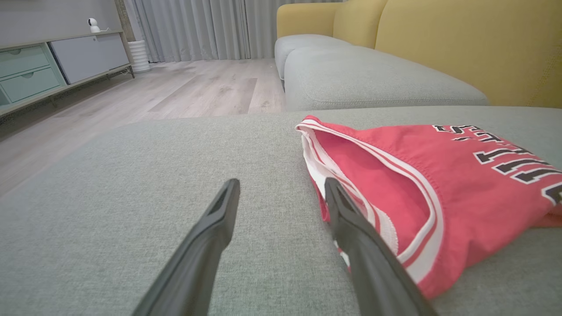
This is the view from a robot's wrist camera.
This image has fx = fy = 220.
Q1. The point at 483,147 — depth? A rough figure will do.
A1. 0.19 metres

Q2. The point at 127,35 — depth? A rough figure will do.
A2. 2.48 metres

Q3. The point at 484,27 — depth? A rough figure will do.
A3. 0.65 metres

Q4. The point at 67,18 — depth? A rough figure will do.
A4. 1.83 metres

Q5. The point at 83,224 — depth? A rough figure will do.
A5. 0.19 metres

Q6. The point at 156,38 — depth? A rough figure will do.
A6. 3.07 metres

